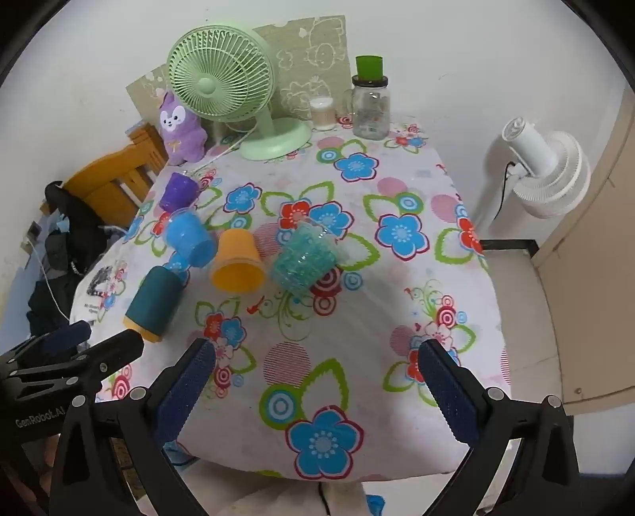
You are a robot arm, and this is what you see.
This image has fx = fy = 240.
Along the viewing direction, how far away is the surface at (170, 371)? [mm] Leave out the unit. 78
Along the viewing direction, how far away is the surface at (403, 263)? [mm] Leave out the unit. 317
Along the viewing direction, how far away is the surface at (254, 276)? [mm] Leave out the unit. 318
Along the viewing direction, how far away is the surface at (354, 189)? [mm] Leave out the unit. 396
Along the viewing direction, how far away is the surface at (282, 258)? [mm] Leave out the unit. 285
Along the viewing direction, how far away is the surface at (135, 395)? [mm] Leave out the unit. 60
